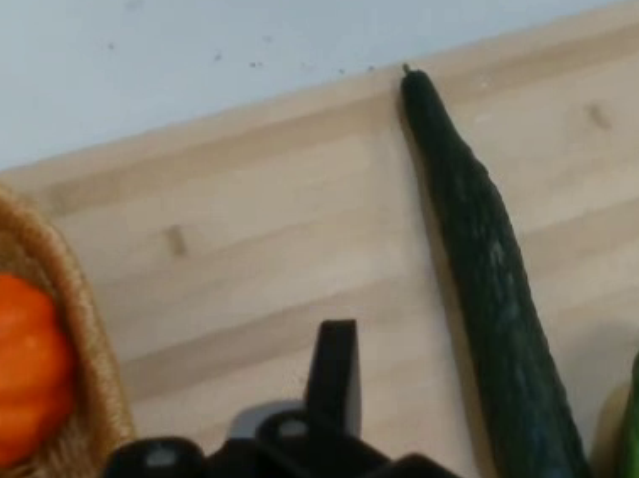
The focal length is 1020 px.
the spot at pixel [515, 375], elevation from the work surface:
49 millimeters
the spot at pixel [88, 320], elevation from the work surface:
86 millimeters
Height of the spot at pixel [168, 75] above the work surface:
0 millimeters
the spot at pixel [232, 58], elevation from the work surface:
0 millimeters
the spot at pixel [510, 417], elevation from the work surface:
45 millimeters
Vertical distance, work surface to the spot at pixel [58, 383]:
67 millimeters
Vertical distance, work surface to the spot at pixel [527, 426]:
46 millimeters
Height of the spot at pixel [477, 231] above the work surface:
44 millimeters
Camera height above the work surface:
459 millimeters
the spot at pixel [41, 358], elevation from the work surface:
78 millimeters
